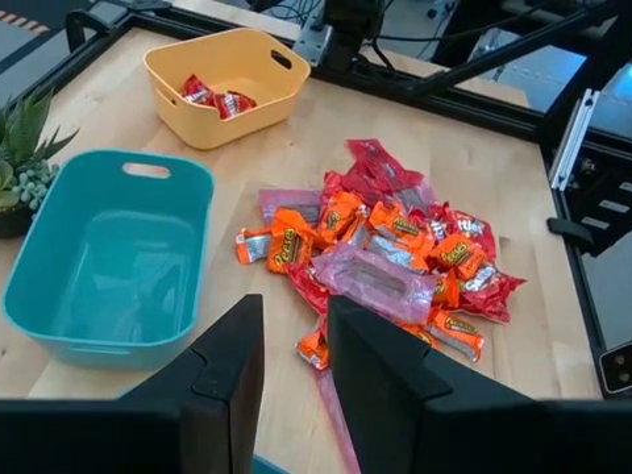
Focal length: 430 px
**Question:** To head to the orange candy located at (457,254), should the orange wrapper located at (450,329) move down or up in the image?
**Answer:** up

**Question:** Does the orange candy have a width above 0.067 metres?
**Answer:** No.

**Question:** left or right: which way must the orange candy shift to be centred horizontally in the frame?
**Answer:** left

